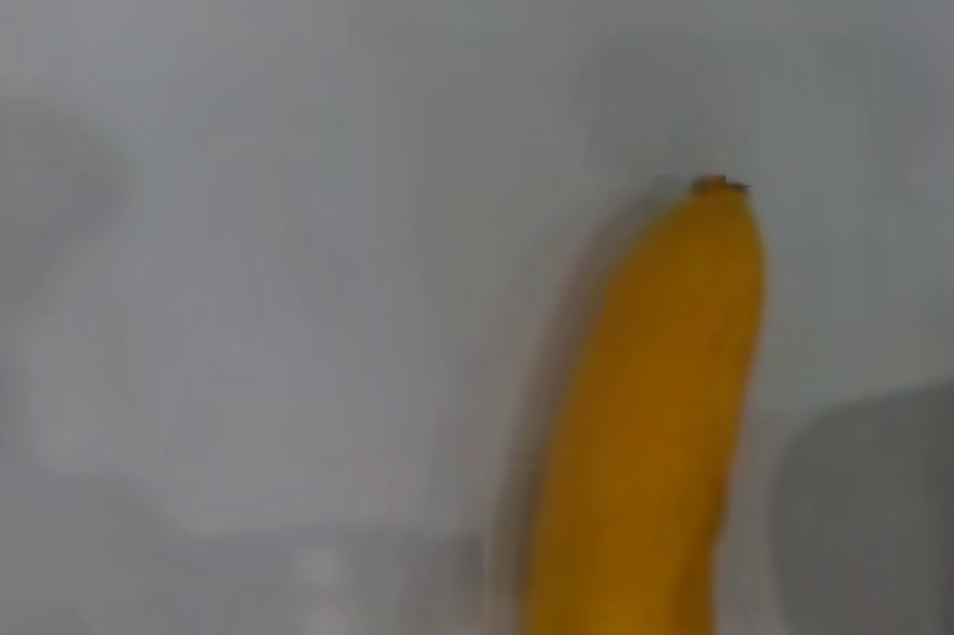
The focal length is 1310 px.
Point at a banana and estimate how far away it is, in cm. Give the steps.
Pixel: (649, 435)
Edge pixels: (554, 414), (737, 439)
Size in pixels = sqrt((737 - 554)^2 + (439 - 414)^2) = 185 px
Real size ≈ 4.2 cm
Distance = focal length * real size / size in pixels = 1310 * 4.2 / 185 = 29.7 cm
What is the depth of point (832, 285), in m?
0.353
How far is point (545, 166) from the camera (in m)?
0.342
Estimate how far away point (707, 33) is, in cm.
37.5
